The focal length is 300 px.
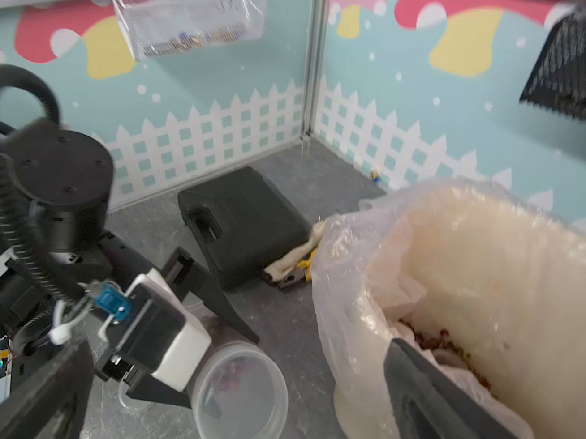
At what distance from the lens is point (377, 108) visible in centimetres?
75.9

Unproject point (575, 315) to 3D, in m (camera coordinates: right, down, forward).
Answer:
(0.249, 0.078, 0.331)

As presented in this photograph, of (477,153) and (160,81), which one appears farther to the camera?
(477,153)

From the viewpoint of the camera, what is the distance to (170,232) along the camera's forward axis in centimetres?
59.1

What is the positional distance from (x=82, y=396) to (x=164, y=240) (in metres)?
0.528

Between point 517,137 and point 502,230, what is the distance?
32.5cm

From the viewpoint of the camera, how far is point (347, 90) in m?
0.795

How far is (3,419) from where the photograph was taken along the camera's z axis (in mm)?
58

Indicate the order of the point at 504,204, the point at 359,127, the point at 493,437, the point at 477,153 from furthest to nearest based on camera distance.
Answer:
the point at 359,127
the point at 477,153
the point at 504,204
the point at 493,437

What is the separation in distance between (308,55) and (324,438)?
74.3cm

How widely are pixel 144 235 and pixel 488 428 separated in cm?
59.2

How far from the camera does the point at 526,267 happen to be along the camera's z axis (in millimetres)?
348

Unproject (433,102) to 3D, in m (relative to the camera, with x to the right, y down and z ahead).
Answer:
(0.280, -0.227, 0.661)

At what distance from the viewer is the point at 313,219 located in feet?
2.450

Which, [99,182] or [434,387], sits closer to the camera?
[434,387]

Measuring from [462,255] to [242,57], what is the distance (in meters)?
0.581

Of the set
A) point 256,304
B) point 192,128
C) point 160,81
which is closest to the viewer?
point 256,304

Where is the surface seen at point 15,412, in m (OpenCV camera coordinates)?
(-0.062, 0.040, 0.060)

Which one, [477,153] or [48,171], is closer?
[48,171]

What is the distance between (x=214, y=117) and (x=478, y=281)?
1.992ft

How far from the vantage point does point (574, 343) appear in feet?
1.102

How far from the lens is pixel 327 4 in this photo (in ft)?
2.334

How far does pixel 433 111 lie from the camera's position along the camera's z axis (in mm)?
669
